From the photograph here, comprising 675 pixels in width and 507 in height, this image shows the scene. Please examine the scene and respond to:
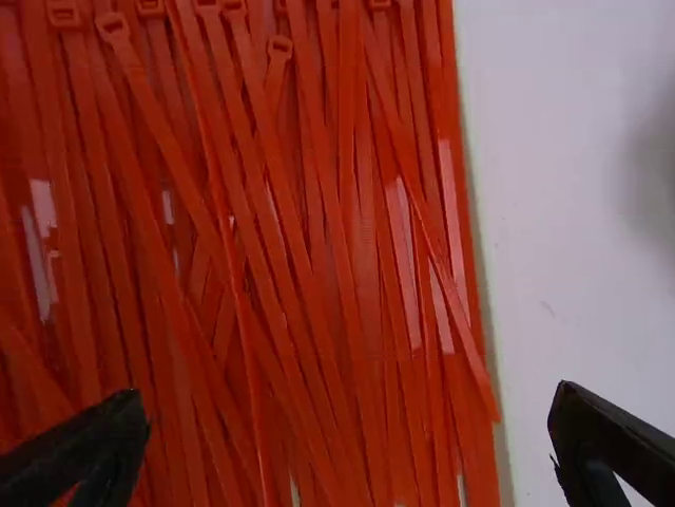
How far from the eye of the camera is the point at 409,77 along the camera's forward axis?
0.173 m

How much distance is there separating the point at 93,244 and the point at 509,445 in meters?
0.200

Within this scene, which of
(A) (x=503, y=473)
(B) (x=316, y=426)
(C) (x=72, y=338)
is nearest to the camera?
(C) (x=72, y=338)

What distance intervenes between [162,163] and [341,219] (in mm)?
69

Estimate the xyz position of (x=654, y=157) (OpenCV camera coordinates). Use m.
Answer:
(0.167, -0.054, 0.221)

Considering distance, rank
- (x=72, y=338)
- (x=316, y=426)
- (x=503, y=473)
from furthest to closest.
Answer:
(x=503, y=473)
(x=316, y=426)
(x=72, y=338)

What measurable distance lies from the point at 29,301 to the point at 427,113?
16.6 cm

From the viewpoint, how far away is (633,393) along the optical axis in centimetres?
21.8

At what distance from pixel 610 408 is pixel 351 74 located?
0.464 ft

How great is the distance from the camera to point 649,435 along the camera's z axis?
68mm

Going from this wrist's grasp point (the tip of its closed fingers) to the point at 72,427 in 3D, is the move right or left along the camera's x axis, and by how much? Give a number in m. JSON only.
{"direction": "left", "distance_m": 0.049}

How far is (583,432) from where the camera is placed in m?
0.082

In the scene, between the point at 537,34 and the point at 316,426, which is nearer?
the point at 316,426

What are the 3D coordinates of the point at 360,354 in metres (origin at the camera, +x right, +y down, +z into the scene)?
(0.006, 0.040, 0.169)

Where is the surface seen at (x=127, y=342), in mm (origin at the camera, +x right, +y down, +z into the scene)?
(-79, 30, 146)

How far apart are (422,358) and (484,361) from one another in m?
0.031

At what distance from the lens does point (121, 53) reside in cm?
13.9

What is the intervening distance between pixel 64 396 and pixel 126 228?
0.197ft

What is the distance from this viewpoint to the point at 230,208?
155 mm

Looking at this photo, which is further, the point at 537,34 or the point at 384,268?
the point at 537,34

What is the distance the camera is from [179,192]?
0.149 metres

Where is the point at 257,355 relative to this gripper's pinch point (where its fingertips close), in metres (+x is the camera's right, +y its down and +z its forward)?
(-0.035, 0.003, 0.063)

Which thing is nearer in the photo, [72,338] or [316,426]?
[72,338]

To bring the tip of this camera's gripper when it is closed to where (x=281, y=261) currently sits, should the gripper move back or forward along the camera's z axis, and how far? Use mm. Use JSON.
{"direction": "forward", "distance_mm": 64}

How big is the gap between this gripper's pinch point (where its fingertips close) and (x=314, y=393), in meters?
0.073

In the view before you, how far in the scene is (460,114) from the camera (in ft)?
0.604

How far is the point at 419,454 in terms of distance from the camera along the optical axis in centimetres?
17.8
